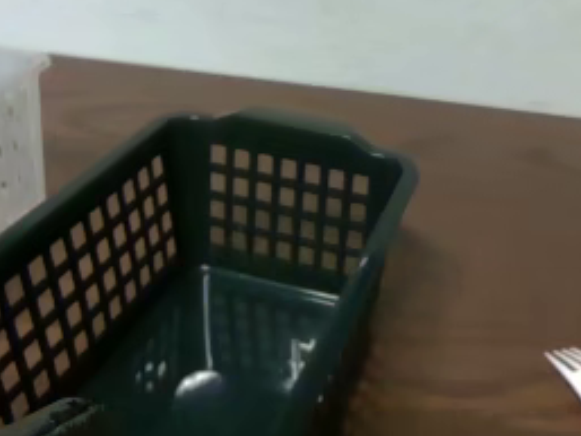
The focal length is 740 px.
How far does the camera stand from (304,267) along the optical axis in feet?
1.267

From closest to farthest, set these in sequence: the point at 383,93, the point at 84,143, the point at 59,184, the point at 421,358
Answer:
the point at 421,358
the point at 59,184
the point at 84,143
the point at 383,93

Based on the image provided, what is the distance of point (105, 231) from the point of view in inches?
12.91

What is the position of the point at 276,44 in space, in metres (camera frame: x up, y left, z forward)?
(0.139, 0.008, 0.600)

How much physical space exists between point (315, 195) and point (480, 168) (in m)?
0.175

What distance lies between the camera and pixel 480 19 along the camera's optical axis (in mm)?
554

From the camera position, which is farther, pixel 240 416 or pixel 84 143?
pixel 84 143

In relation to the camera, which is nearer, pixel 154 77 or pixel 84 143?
pixel 84 143

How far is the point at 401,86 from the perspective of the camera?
0.600 meters

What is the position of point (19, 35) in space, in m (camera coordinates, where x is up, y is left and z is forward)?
(0.147, 0.211, 0.640)

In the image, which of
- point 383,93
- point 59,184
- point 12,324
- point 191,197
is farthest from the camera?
point 383,93

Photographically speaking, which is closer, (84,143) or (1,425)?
(1,425)

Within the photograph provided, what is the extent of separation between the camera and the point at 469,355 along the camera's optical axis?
0.351m

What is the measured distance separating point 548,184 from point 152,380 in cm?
30.0

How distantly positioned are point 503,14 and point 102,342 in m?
0.382

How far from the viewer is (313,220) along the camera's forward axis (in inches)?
14.58

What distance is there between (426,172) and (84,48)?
1.003ft

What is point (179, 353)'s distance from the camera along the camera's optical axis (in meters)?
0.356

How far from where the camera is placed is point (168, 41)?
618 millimetres

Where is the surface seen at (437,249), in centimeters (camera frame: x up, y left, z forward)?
(-1.9, -8.7, 42.8)

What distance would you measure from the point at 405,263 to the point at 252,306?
0.092 m

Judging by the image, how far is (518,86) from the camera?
579 millimetres

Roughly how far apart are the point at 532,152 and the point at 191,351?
30.9cm
